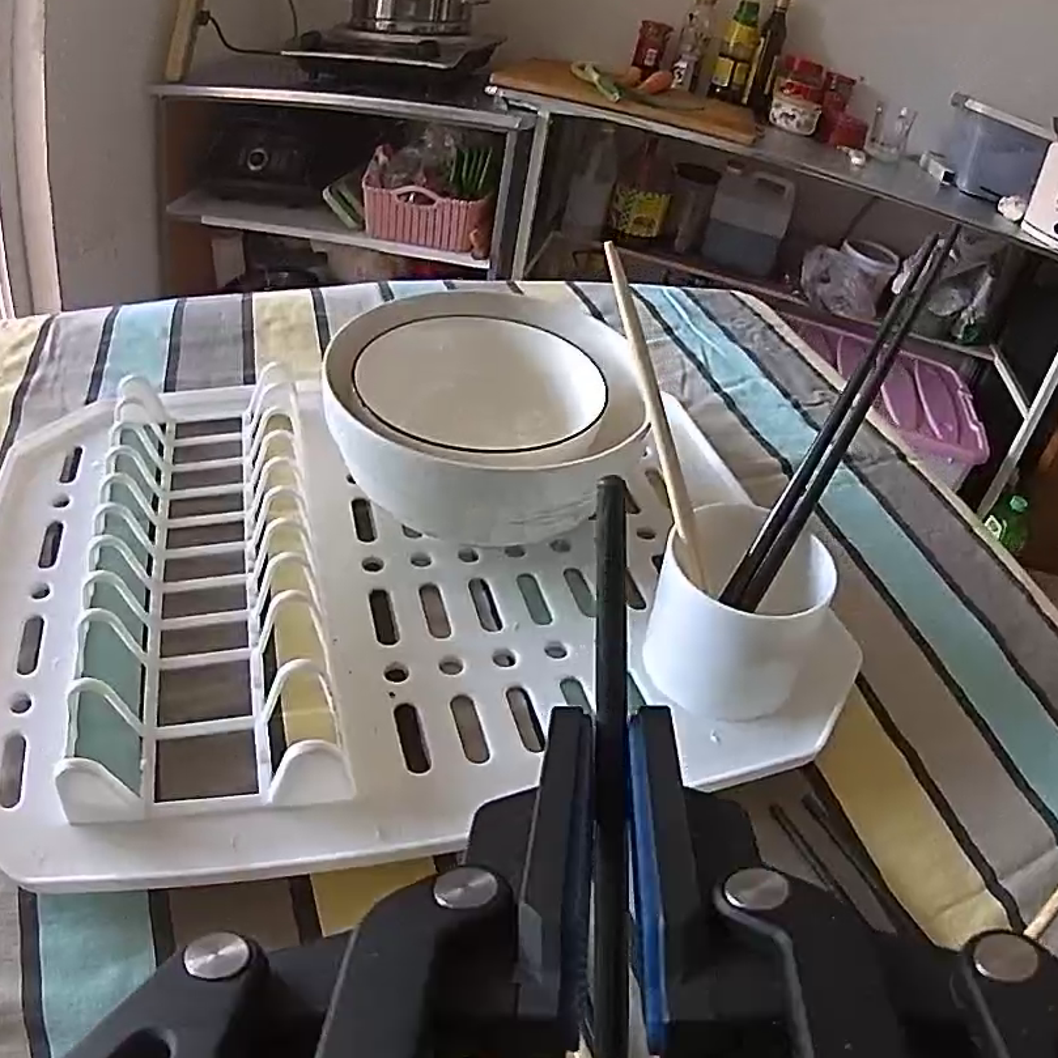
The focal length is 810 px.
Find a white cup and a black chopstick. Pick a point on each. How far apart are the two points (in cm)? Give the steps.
White cup: pixel (716, 659), depth ≈ 30.1 cm
Black chopstick: pixel (773, 542), depth ≈ 32.5 cm
Gap across the image ≈ 5.1 cm
Depth gap = 32.5 - 30.1 = 2.4 cm
Distance = sqrt(gap across the image^2 + depth gap^2) = sqrt(5.1^2 + 2.4^2) = 5.6 cm
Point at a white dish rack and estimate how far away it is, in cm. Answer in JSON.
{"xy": [207, 671], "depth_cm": 28.9}
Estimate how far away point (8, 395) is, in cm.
39.4
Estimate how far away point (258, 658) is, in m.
0.296
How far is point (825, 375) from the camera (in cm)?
60.9
